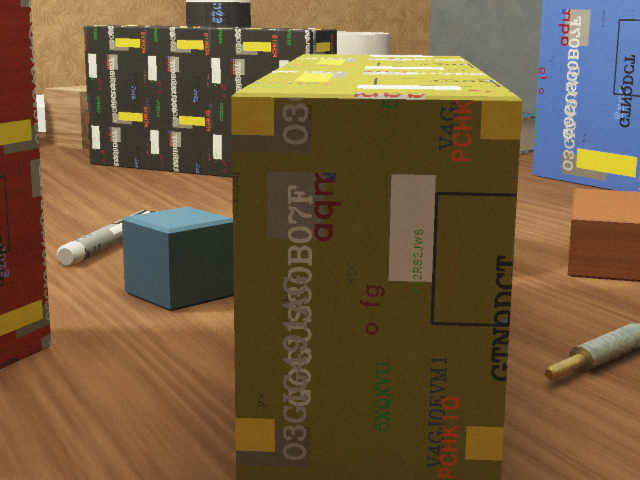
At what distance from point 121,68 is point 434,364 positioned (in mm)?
503

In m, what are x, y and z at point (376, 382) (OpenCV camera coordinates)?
(0.013, 0.032, 0.218)

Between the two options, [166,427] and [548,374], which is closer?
[166,427]

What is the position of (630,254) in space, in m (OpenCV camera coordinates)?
(0.130, 0.006, 0.408)

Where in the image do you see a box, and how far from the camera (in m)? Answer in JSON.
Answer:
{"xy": [179, 90], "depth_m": 0.653}

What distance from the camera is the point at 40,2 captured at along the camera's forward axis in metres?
1.014

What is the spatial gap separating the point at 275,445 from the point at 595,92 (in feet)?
1.496

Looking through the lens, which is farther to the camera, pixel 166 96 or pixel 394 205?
pixel 166 96

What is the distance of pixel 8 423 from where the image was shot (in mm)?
267

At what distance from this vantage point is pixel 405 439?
221 mm

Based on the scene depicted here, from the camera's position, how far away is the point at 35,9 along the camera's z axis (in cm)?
101.3

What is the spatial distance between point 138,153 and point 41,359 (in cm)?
37.8

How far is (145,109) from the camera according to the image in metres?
0.668

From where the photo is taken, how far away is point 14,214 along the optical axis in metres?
0.303

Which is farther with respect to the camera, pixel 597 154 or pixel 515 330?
pixel 597 154

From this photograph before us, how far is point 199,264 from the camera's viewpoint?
0.369m

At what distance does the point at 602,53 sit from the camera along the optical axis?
1.992 ft

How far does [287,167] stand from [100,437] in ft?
0.326

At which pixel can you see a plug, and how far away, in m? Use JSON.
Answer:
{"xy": [598, 351], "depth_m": 0.307}
